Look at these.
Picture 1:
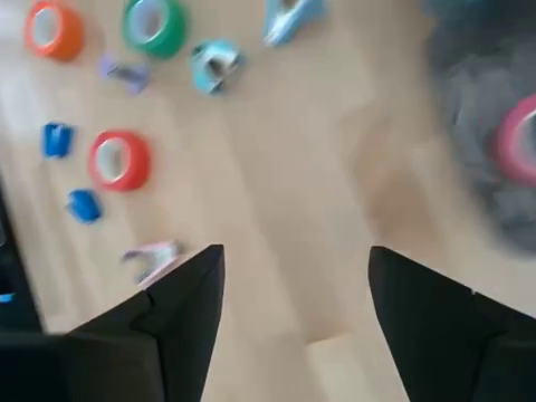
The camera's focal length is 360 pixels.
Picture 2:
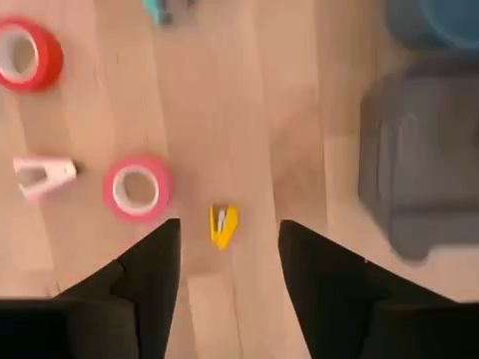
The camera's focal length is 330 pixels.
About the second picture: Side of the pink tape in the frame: left.
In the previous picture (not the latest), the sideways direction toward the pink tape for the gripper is right.
